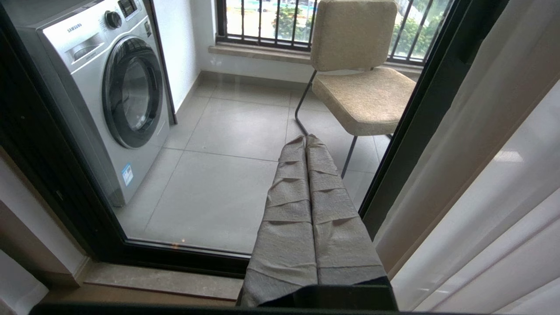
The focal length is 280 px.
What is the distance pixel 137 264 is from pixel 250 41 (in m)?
1.52

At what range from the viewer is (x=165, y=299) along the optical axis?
3.375 feet

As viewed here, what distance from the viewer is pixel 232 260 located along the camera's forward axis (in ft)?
3.62

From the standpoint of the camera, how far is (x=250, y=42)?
1.94 meters

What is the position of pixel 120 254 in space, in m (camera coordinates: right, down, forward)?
(-0.634, 0.376, 1.108)

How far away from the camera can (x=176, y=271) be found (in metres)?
1.11

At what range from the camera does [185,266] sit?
1.12m

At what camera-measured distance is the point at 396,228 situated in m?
0.58

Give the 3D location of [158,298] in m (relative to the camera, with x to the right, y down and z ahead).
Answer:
(-0.449, 0.510, 1.030)

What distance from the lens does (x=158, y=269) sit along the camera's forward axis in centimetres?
111.0

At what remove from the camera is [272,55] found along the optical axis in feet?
6.25
